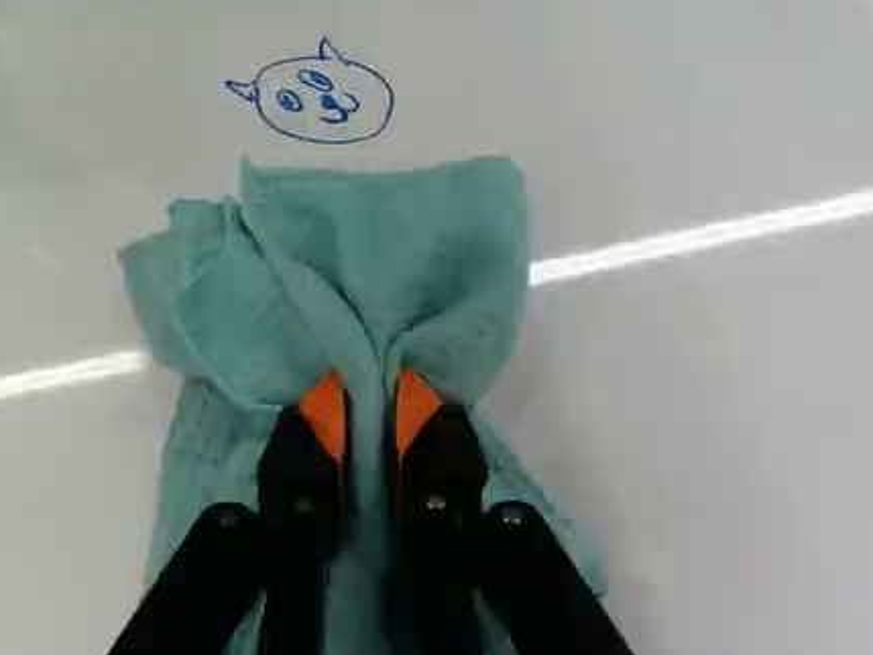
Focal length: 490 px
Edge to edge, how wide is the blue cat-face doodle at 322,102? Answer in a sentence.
The blue cat-face doodle at 322,102 has a width of 74 mm.
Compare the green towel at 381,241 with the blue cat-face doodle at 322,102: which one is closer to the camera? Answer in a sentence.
Of the green towel at 381,241 and the blue cat-face doodle at 322,102, the lower depth value goes to the green towel.
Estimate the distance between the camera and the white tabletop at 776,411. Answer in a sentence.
The depth of the white tabletop at 776,411 is 197 mm.
